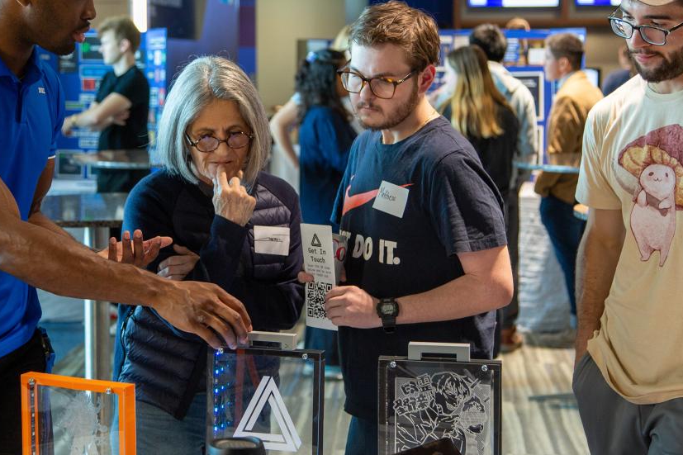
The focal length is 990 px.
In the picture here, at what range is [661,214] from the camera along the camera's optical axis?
6.13ft

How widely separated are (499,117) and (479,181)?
299 cm

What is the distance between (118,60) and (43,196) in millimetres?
3433

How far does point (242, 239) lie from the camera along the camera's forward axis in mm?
1886

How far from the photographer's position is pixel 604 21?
39.4 ft

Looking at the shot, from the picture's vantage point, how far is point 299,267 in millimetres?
2052

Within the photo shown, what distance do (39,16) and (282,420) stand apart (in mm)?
824

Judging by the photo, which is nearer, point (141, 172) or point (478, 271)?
point (478, 271)

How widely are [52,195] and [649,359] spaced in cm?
314

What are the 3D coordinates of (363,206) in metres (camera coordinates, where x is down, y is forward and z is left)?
(-0.04, 1.98, -0.04)

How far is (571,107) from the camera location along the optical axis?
532cm

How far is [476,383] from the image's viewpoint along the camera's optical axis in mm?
1477

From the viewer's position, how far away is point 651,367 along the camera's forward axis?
1903 millimetres

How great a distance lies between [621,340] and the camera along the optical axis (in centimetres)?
196

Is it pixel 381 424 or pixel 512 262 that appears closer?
pixel 381 424

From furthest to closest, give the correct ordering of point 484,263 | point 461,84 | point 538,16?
point 538,16, point 461,84, point 484,263

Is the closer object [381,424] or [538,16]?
[381,424]

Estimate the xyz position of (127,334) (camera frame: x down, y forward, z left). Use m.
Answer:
(0.22, 2.01, 0.44)

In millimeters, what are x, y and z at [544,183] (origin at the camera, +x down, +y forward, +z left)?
(-219, 4956, -1014)

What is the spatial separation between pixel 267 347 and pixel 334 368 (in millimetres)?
3523

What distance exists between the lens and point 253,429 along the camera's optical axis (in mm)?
1537

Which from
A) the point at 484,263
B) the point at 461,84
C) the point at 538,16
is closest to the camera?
the point at 484,263

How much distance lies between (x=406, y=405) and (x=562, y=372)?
12.5 feet
